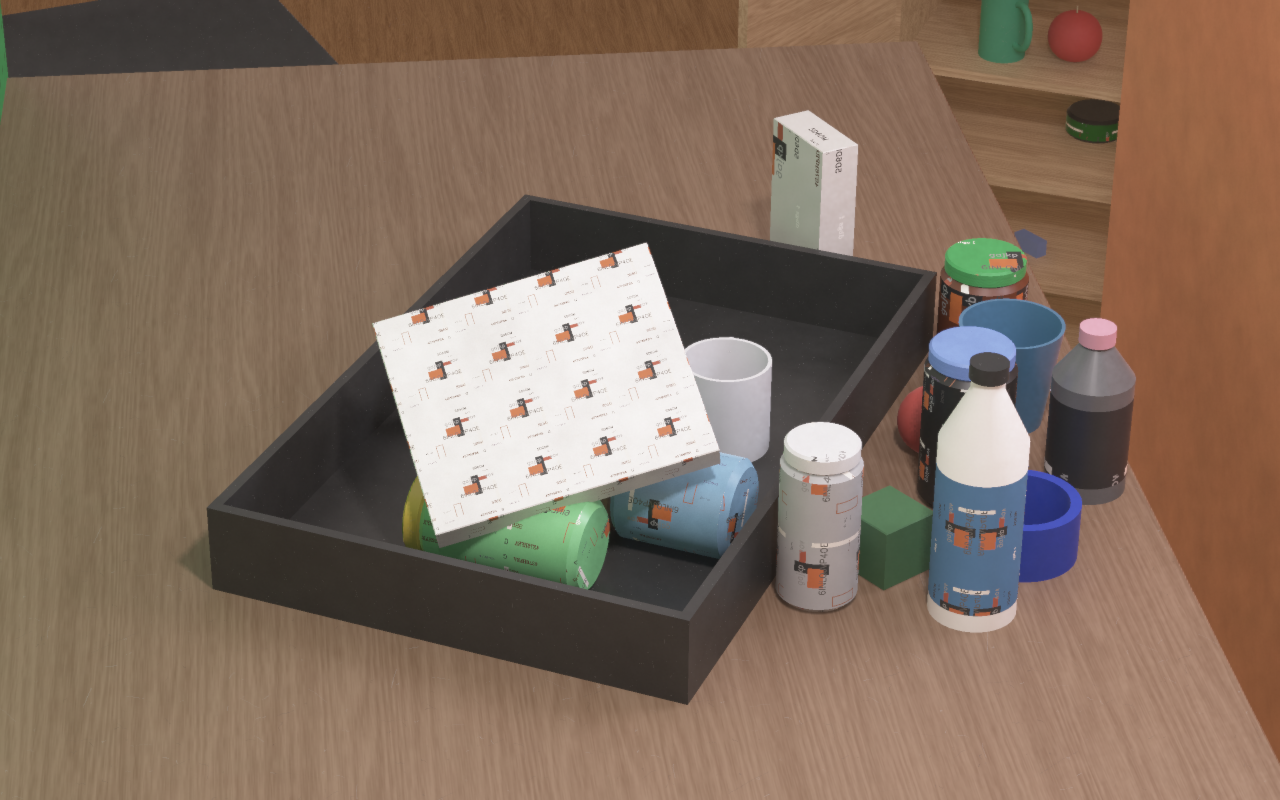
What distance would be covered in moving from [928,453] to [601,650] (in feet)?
1.202

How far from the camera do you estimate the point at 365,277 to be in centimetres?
285.2

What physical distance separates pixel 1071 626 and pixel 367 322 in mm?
757

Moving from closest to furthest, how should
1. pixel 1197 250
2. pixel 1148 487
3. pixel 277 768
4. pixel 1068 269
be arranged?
pixel 277 768, pixel 1197 250, pixel 1148 487, pixel 1068 269

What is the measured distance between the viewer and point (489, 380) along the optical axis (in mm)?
2383

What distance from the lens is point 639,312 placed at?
2401mm

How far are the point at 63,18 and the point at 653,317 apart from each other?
2.221 metres

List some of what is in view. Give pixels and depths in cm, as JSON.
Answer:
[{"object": "bottle", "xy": [979, 504], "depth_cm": 229.0}]

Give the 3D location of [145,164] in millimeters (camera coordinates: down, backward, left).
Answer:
(-236, -3060, 496)

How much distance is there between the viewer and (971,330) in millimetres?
2475

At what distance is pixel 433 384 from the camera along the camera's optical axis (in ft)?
7.821

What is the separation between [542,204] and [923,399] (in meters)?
0.508

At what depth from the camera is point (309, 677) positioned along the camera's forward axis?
2288mm

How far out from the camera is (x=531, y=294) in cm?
241.4

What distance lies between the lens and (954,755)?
2210 millimetres

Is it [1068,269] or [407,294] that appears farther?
[1068,269]

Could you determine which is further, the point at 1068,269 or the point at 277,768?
the point at 1068,269

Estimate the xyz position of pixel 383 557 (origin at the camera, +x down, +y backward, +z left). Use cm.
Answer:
(11.9, -230.9, 19.4)
